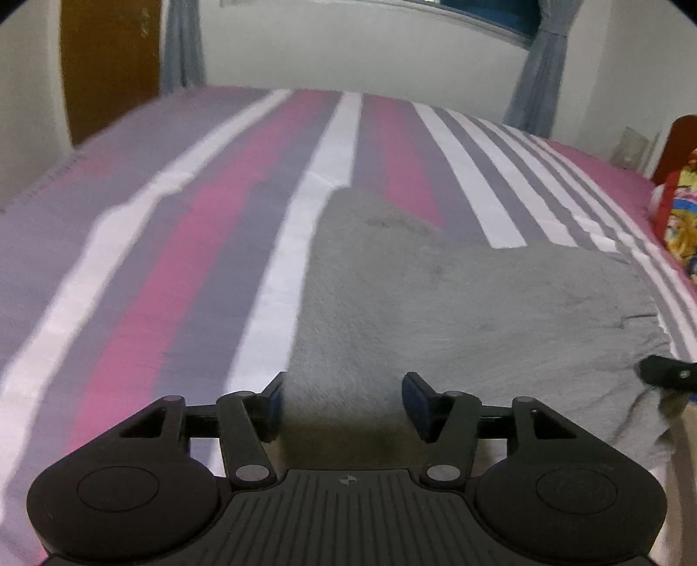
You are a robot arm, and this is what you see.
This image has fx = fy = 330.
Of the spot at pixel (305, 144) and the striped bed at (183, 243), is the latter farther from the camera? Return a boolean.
false

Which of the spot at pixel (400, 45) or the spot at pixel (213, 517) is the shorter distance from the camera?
the spot at pixel (213, 517)

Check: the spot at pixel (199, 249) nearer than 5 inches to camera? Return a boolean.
false

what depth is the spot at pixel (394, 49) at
46 inches

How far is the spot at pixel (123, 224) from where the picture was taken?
11 inches

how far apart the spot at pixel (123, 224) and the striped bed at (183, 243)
4 inches

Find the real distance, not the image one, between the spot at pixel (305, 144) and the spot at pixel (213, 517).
20 inches

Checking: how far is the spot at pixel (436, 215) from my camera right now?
14 inches

